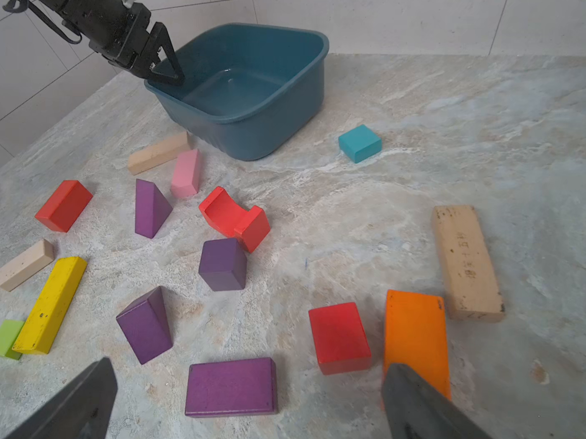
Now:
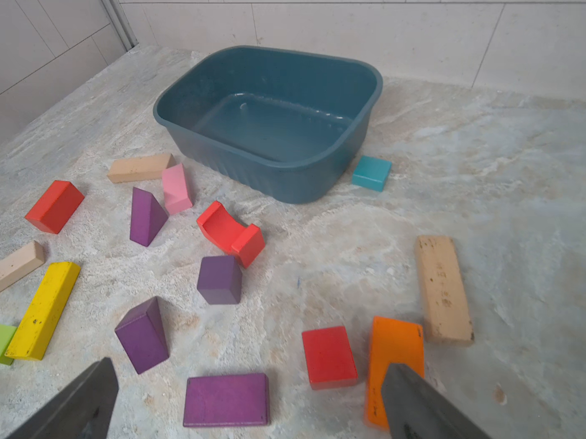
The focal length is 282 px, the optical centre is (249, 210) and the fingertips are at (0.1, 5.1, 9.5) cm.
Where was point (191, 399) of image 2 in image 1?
[193, 387]
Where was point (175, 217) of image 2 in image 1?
[180, 208]
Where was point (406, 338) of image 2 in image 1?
[425, 314]
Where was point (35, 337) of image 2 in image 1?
[41, 330]
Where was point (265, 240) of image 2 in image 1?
[270, 224]
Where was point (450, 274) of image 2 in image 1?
[473, 244]
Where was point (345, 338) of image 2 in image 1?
[357, 317]
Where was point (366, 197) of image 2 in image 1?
[377, 174]
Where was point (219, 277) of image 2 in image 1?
[221, 260]
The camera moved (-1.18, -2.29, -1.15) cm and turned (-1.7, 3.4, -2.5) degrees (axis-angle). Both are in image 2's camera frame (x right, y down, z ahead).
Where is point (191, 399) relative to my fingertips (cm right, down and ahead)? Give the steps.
Same point in image 1: (193, 387)
Lens distortion: small, but non-square pixels can throw off triangulation
Depth ≈ 20.1 cm
Right of the camera ≈ -4.1 cm
Down from the camera ≈ 12.5 cm
Offset = (right, down, depth) - fingertips = (-4.1, 12.5, 20.1) - (0.1, 5.1, 9.5) = (-4.2, 7.4, 10.6) cm
If I closed now, would that point be between the fingertips? no
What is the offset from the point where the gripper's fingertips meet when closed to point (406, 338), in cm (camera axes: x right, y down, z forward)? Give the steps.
Same point in image 1: (425, 314)
Lens distortion: small
Without the rotation = (425, 314) rotated by (1.7, -3.4, 2.5) degrees = (397, 308)
Shift in y = 308 - 338 = -30 px
Pixels from centre = 308 - 210 = 98 px
Depth = (focal length × move down - pixels from centre × move ahead) / shift = (282 × (-2.29) - 98 × (-1.15)) / (-30) = (-645.78 - (-112.7)) / (-30) = -533.08 / (-30) = 17.8 cm
Right of the camera ≈ 10.0 cm
Down from the camera ≈ 7.5 cm
Offset = (right, down, depth) - fingertips = (10.0, 7.5, 17.8) - (0.1, 5.1, 9.5) = (9.9, 2.4, 8.3) cm
If I closed now, would that point be between the fingertips? no
